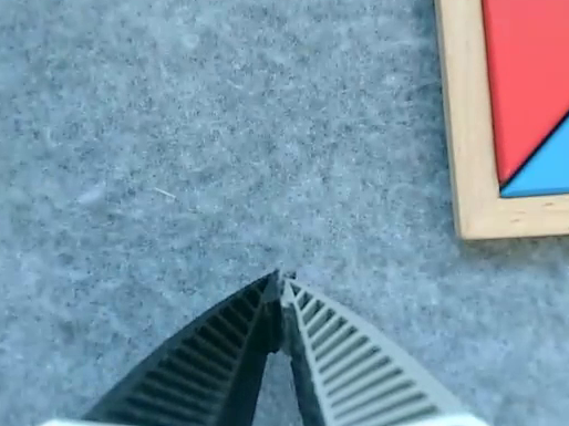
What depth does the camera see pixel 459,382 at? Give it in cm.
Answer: 12.3 cm
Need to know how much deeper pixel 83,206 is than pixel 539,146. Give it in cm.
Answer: 2.6 cm
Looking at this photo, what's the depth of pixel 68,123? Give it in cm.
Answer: 14.5 cm
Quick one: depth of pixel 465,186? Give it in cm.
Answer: 11.9 cm
